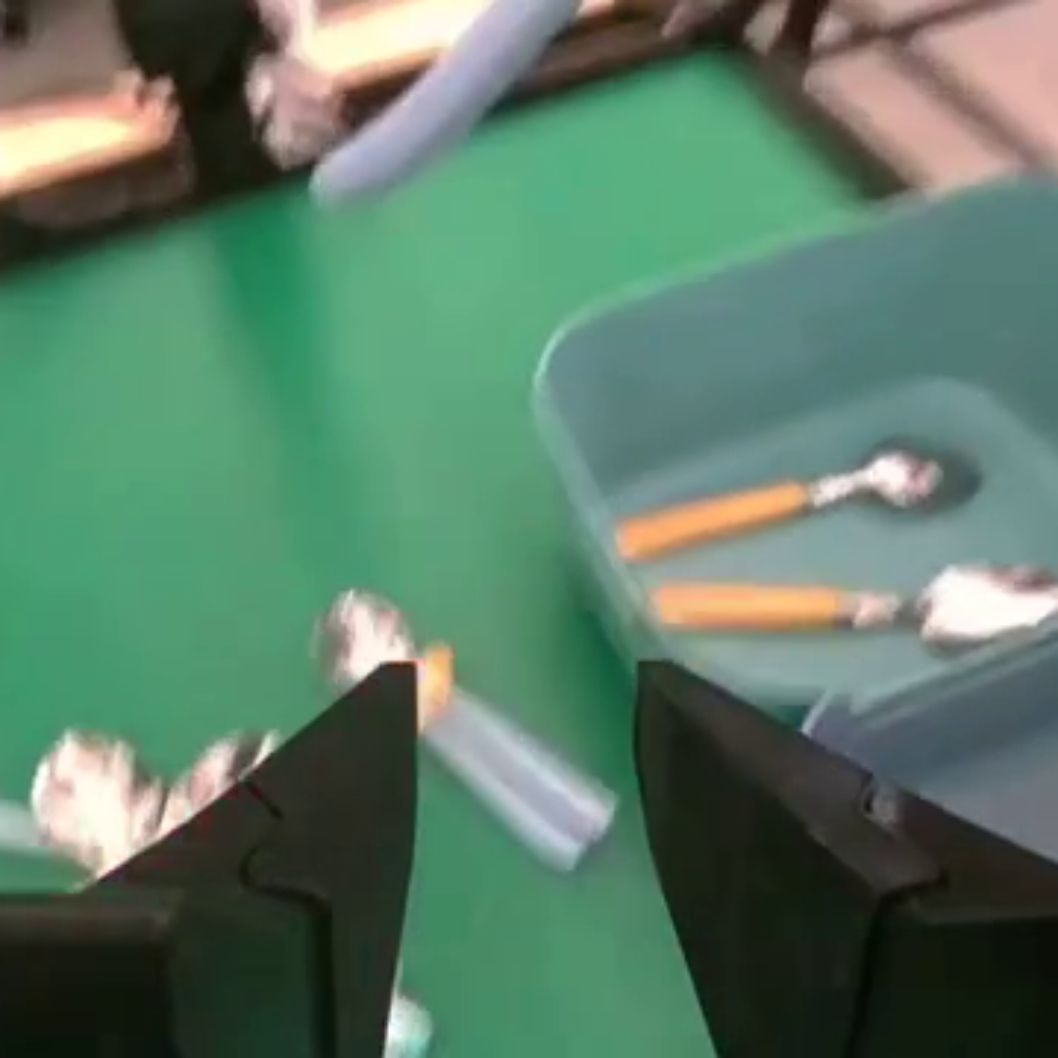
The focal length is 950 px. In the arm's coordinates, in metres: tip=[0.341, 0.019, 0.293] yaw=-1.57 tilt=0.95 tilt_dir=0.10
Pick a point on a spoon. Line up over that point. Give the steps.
Spoon: pixel (548, 797)
Spot straight below the gripper: (576, 1024)
Error right in the image: about -0.006 m
Error up in the image: about 0.084 m
Image right, in the arm's axes = (cos(yaw), sin(yaw)) = (cos(-1.57), sin(-1.57)) = (0.001, -1.000)
Image up, in the arm's axes = (-sin(yaw), cos(yaw)) = (1.000, 0.001)
Move = error right * image right + error up * image up = -0.006 * (0.001, -1.000) + 0.084 * (1.000, 0.001) = (0.084, 0.006) m
Goal = tip + move = (0.341, 0.019) + (0.084, 0.006) = (0.425, 0.025) m
Length of the move = sqrt(0.084^2 + 0.006^2) = 0.084 m
Lined up before moving (within 0.02 m)? 0.084 >= 0.02, so no
